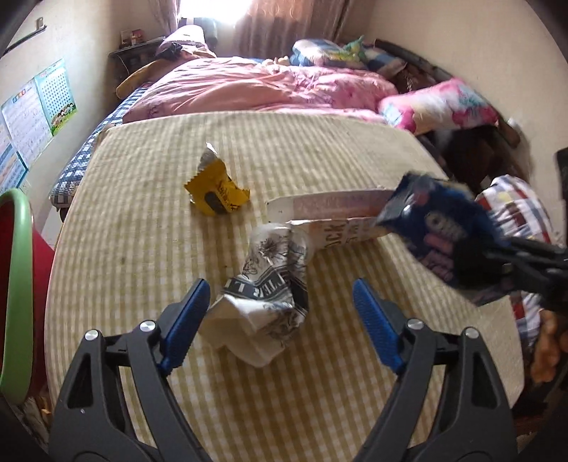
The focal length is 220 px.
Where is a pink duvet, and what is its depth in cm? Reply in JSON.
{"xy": [219, 84], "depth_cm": 76.4}
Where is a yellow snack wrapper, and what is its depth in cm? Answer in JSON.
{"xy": [212, 188], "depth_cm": 14.5}
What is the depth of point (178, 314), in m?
0.080
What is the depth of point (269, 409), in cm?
10.0
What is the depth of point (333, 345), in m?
0.131
